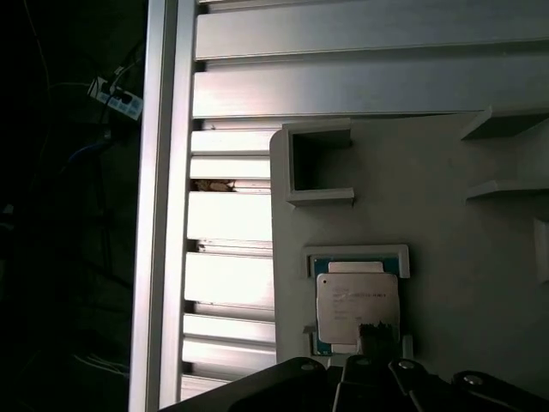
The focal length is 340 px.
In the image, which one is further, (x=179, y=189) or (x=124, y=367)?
(x=124, y=367)

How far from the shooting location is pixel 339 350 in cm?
18.1

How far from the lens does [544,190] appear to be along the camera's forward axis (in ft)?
0.502

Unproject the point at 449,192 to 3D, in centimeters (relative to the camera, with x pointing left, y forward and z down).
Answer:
(-9.6, 18.3, -1.1)

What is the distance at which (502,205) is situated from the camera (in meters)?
0.178

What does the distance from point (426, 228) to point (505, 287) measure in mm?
49

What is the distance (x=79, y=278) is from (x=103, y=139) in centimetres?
54.0

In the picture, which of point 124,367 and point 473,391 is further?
point 124,367

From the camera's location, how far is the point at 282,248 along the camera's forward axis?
0.202 meters

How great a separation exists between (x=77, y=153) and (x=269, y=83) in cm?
135.4

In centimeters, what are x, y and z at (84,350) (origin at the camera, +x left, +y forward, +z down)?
(70.9, 126.7, 52.0)

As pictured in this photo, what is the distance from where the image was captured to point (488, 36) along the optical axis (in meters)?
0.188

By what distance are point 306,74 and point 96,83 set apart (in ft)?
4.519

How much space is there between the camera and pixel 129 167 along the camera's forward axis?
1264 millimetres

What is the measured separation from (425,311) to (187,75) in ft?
0.683

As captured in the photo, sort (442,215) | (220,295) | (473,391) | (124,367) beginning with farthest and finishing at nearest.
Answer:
(124,367) > (220,295) > (442,215) > (473,391)

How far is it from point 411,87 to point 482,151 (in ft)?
0.176

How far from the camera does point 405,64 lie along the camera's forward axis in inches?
7.79

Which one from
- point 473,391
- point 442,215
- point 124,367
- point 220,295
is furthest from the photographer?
point 124,367

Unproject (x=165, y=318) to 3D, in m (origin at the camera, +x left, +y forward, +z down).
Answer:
(0.071, 0.223, 0.070)

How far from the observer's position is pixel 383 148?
19.2cm

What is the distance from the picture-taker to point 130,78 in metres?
1.279
